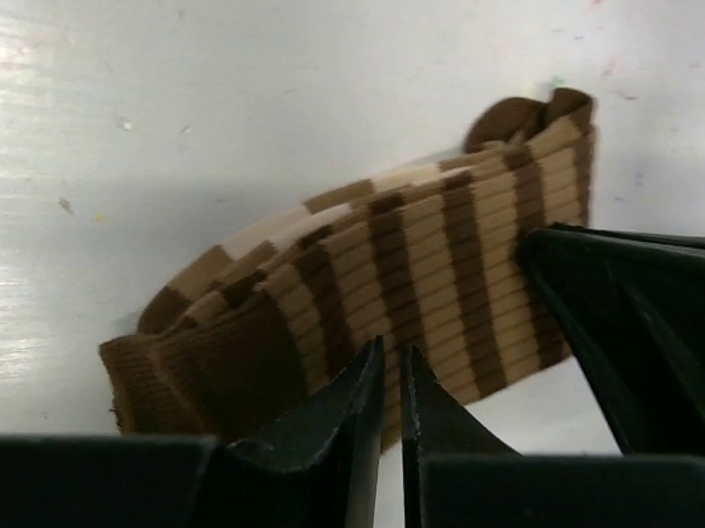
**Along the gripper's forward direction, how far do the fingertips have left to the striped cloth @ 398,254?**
Roughly 2.4 centimetres ahead of the tips.

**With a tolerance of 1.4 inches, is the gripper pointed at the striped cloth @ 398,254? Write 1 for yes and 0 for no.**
1

